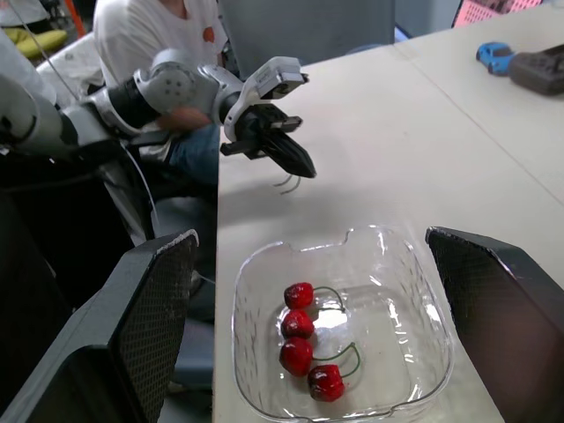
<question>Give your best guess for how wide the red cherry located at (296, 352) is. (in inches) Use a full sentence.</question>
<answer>The breadth of the red cherry located at (296, 352) is about 1.1 inches.</answer>
